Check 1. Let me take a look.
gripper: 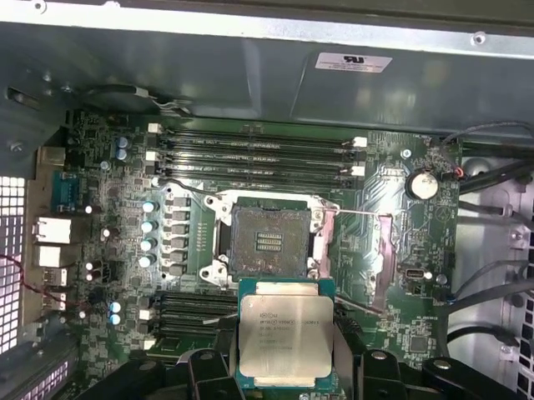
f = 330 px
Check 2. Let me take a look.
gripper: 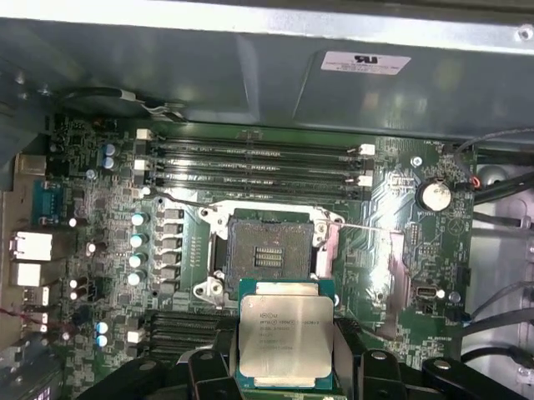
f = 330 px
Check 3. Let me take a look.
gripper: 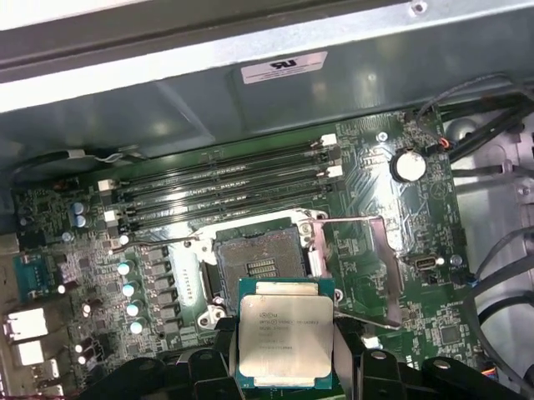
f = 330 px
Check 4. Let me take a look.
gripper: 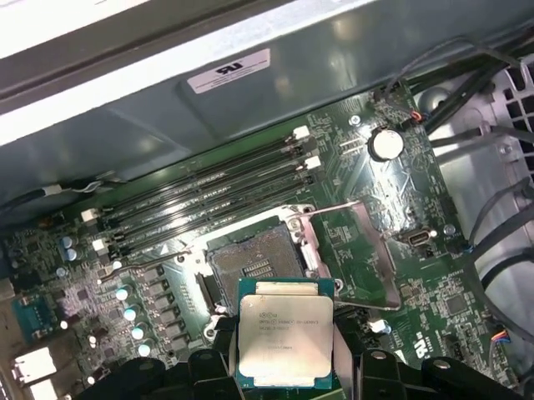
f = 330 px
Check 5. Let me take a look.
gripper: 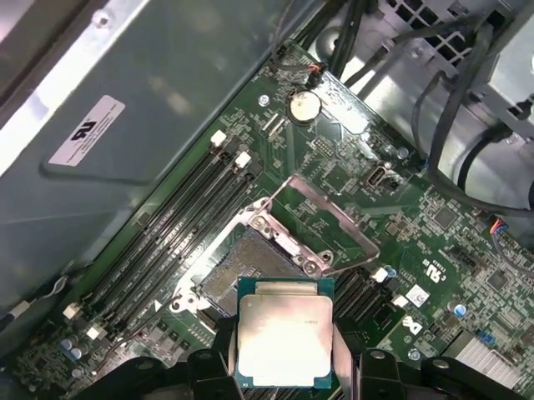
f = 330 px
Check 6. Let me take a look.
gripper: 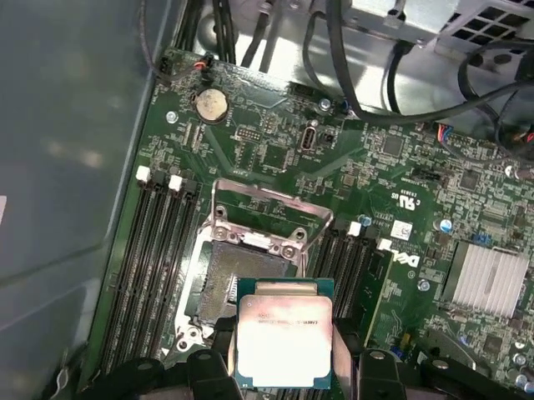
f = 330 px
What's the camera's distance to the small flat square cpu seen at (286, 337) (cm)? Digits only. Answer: 14.5
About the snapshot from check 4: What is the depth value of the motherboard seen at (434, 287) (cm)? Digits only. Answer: 23.4
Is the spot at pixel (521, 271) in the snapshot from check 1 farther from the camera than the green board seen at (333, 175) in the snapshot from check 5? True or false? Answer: True
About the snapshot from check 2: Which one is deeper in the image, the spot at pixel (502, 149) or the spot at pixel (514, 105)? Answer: spot at pixel (502, 149)
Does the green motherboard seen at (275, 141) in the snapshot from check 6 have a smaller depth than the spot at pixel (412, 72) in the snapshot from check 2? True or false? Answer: False
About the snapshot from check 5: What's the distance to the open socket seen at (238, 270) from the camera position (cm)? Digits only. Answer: 22.7
